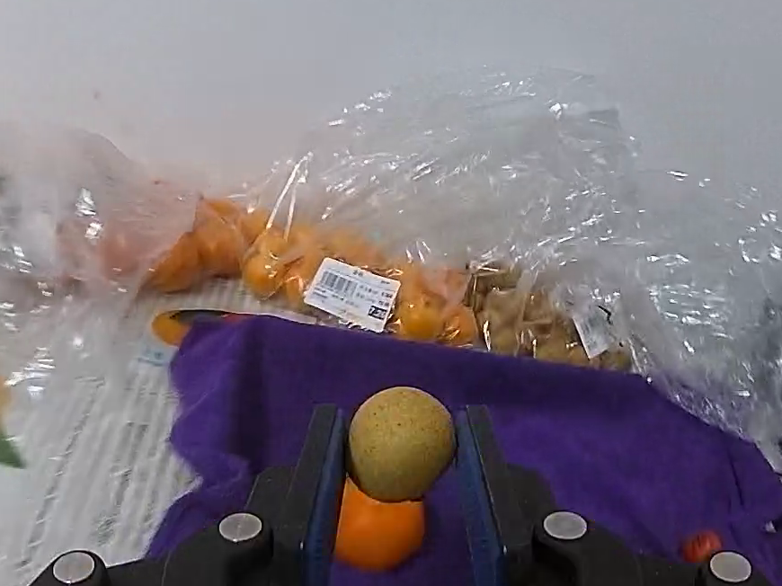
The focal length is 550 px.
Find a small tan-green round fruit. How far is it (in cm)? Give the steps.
Location: (400, 433)
Edge pixels: (393, 387), (408, 499)
Span in pixels = sqrt((408 - 393)^2 + (499 - 387)^2) = 113 px
Actual span: about 2.4 cm
Depth = focal length * actual span / span in pixels = 550 * 2.4 / 113 = 11.7 cm
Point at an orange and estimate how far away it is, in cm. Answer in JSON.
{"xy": [380, 535], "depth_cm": 20.1}
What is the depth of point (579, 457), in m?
0.30
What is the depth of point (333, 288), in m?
0.37
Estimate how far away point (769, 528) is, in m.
0.26
